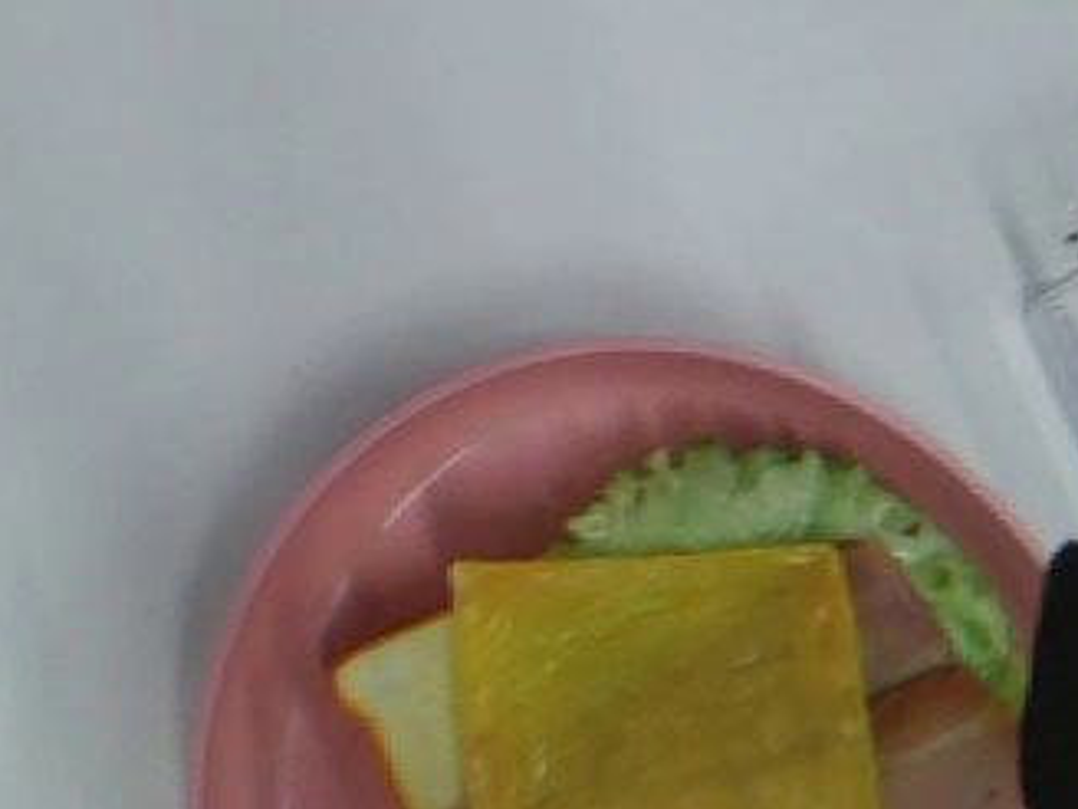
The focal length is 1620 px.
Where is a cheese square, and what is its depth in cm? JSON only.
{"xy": [672, 787], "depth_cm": 33.7}
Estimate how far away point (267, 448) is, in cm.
38.1
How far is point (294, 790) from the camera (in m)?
0.355
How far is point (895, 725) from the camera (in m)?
0.351
